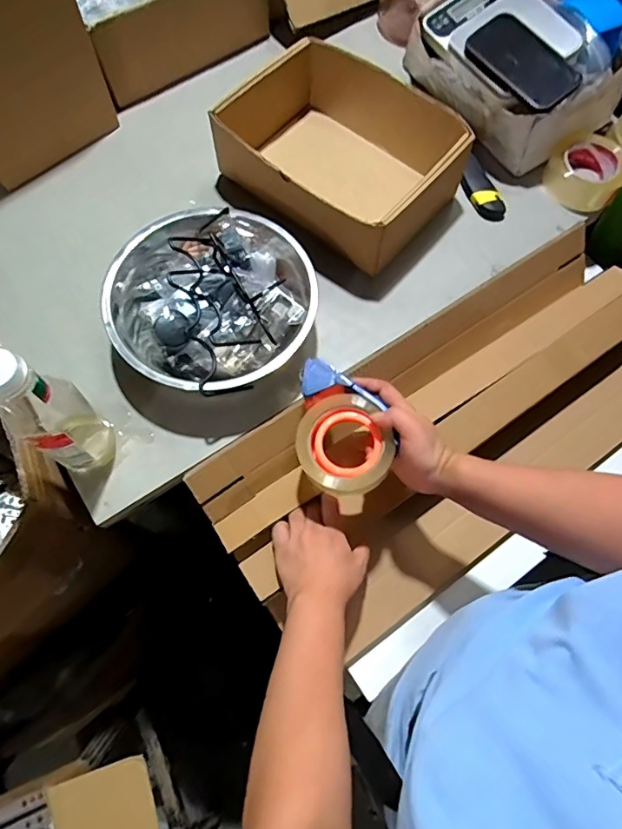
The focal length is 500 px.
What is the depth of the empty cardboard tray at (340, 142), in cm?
70.0
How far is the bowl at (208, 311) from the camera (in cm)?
61.0
